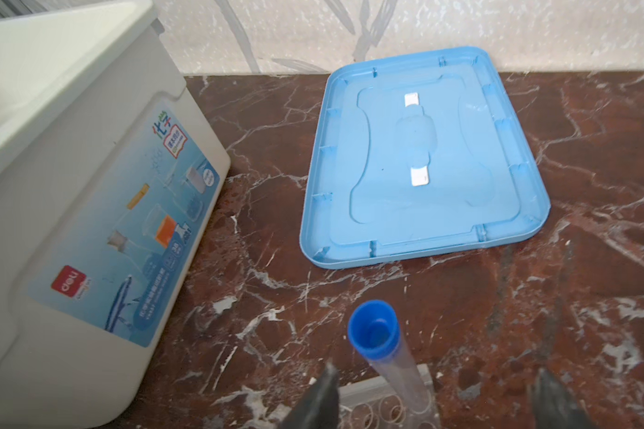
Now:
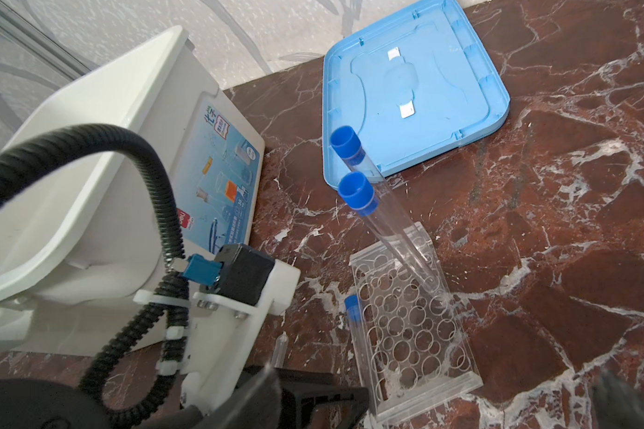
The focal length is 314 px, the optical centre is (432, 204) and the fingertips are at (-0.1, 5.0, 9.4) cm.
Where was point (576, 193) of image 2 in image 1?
[626, 361]
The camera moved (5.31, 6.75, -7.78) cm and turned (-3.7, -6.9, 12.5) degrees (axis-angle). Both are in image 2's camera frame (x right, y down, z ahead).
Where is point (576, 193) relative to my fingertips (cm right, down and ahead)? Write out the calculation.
Same point in image 1: (626, 361)
Lens distortion: small
Without the rotation = (626, 361) rotated by (3.7, 6.9, -12.5) degrees = (707, 297)
Parallax in x = 707 - 576 = 131 px
Pixels from centre = 707 - 432 = 275 px
Depth = (focal length * move right - pixels from centre * move ahead) / parallax = (314 * 5.31 - 275 * (-7.78)) / 131 = (1667.34 - (-2139.5)) / 131 = 3806.84 / 131 = 29.1 cm
Right of the camera: about 13.5 cm
Down from the camera: about -1.0 cm
From the fingertips = (right, down, depth) - fingertips = (13.5, -1.0, 29.1) - (-0.1, 5.0, 9.4) = (13.6, -6.0, 19.7) cm
Would closing now pinch that exact spot? no
